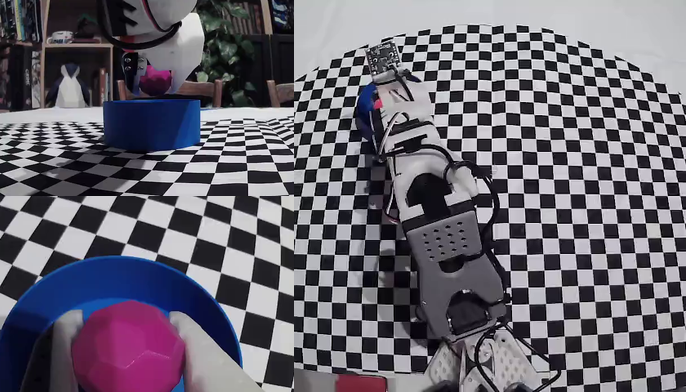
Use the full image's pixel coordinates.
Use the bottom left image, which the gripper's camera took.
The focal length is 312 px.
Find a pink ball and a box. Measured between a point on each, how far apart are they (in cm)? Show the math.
Pink ball: pixel (129, 357), depth: about 8.1 cm
Box: pixel (116, 270), depth: about 14.8 cm
Difference across the image: about 2.5 cm
Depth difference = 14.8 - 8.1 = 6.7 cm
Straight-line distance = sqrt(difference across the image^2 + depth difference^2) = sqrt(2.5^2 + 6.7^2) = 7.2 cm
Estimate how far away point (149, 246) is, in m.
0.192
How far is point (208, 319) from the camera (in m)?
0.139
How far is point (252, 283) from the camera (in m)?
0.180
